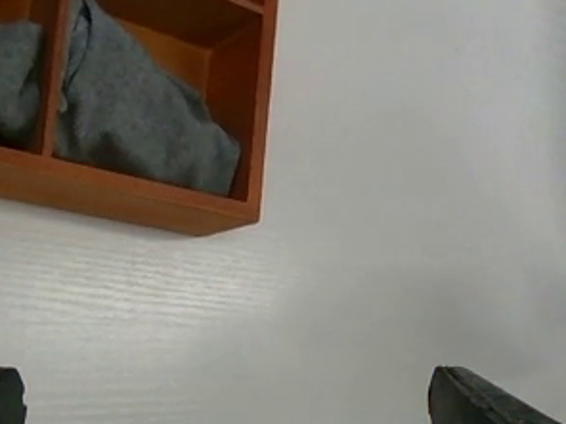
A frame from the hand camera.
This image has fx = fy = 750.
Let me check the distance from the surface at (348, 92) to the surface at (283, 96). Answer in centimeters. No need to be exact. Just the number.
4

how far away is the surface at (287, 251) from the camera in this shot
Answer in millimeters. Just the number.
367

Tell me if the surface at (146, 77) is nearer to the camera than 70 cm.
Yes.

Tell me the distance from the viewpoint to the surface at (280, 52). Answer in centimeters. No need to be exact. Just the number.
38

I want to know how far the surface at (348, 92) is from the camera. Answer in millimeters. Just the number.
406

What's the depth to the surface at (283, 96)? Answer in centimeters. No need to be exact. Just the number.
38

